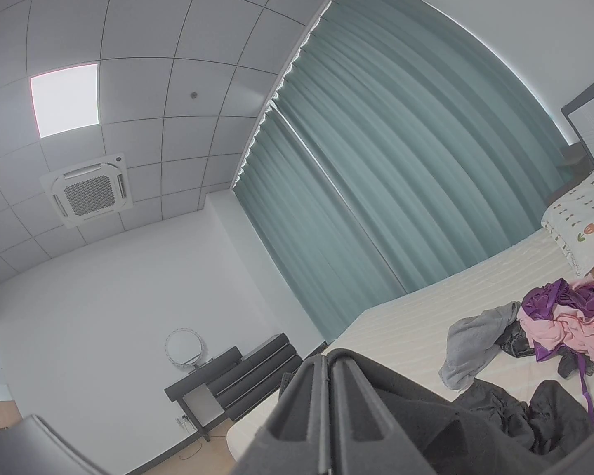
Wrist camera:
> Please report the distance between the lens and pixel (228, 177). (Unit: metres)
3.26
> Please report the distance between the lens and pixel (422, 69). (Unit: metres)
1.16
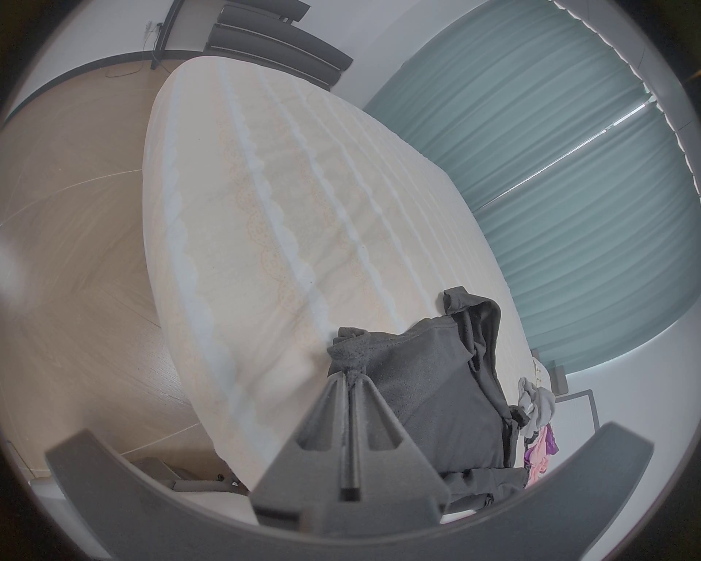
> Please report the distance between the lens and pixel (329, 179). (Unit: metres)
0.21
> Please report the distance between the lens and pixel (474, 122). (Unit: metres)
1.08
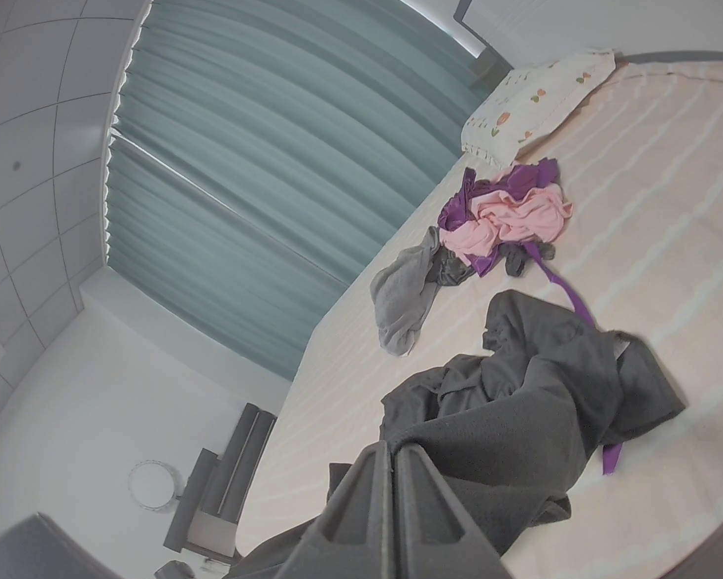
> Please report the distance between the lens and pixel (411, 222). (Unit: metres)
1.20
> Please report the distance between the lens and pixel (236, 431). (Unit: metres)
2.26
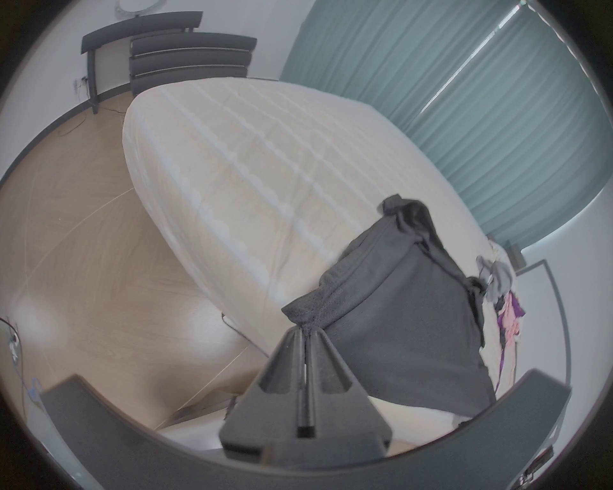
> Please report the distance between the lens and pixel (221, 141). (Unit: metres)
0.21
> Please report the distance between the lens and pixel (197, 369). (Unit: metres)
0.35
